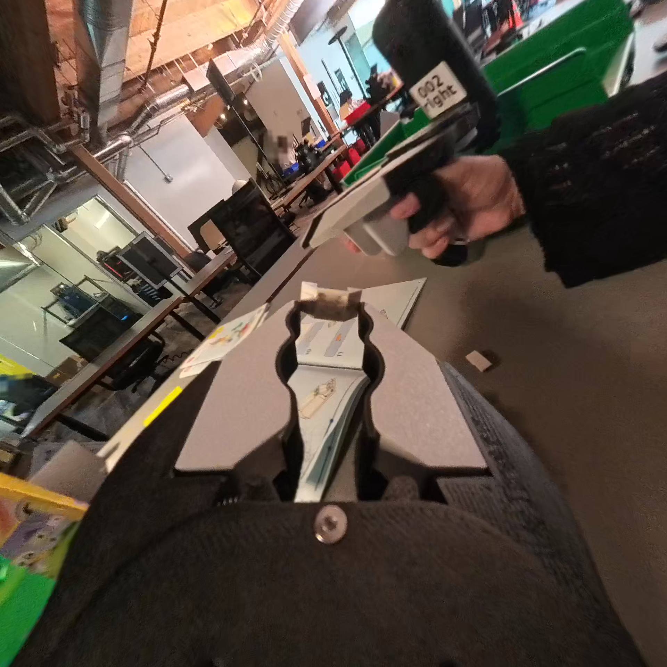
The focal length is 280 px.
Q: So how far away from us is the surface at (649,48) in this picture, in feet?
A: 1.9
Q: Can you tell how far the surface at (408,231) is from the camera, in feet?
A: 0.7
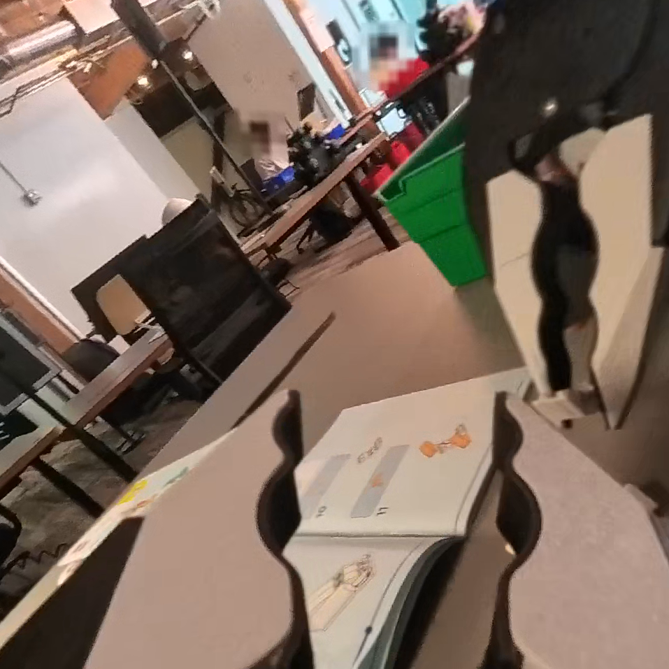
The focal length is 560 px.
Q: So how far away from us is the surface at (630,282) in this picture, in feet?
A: 0.6
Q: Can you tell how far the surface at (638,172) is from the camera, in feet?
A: 0.6
